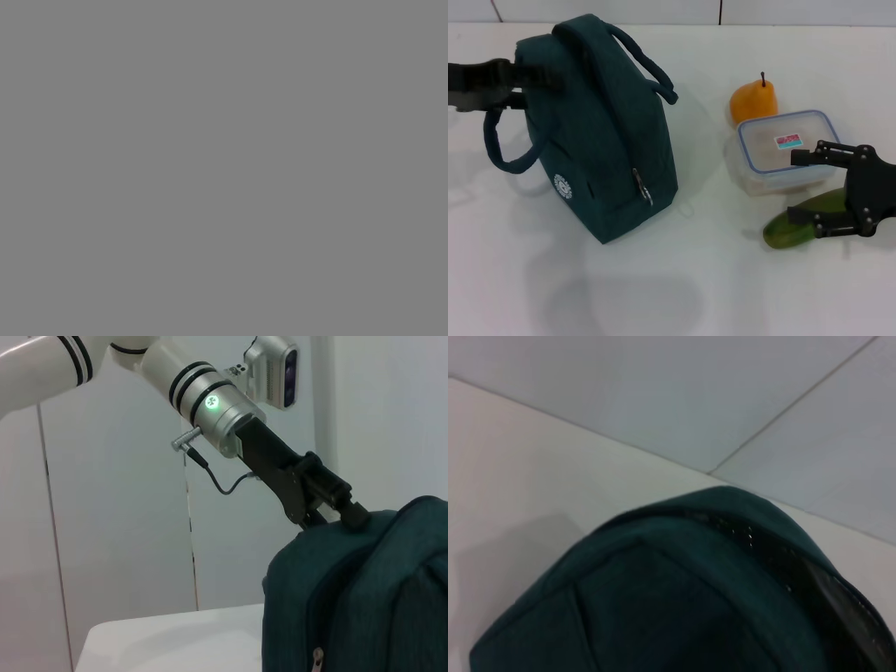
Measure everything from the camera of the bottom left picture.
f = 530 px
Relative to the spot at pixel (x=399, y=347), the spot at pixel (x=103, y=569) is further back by 2.2 feet.
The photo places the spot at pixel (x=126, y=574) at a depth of 5.3 feet.
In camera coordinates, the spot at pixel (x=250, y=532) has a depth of 5.2 feet.
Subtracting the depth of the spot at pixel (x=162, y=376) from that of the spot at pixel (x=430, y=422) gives 0.8 feet.
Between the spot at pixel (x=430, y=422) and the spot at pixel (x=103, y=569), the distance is 3.5 feet.
